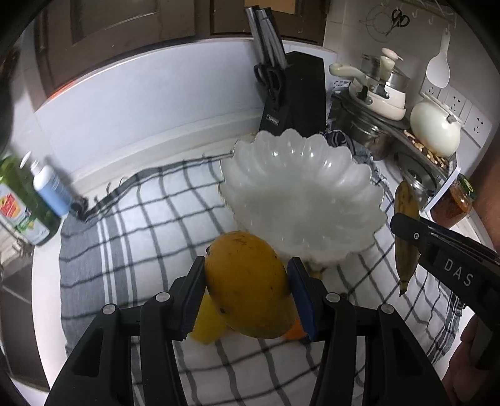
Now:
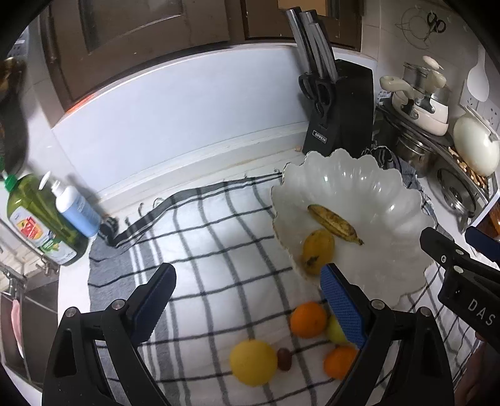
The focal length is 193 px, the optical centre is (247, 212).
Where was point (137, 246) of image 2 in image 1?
[103, 219]
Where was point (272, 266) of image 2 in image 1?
[221, 230]
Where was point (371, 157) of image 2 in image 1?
[321, 136]
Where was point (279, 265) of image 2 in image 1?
[227, 229]
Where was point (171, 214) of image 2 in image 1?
[135, 190]
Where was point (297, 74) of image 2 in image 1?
[253, 64]
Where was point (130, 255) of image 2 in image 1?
[97, 228]
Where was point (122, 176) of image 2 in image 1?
[93, 157]
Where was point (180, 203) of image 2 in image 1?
[143, 180]
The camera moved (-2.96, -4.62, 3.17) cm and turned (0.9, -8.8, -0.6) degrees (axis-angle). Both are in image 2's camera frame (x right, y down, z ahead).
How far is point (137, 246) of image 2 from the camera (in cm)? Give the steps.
In image 1: (103, 219)
Lens distortion: too large to triangulate
Depth by eye ≈ 31.6 cm
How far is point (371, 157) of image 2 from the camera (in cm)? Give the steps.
In image 1: (321, 136)
Lens distortion: too large to triangulate
Depth by eye ≈ 30.7 cm
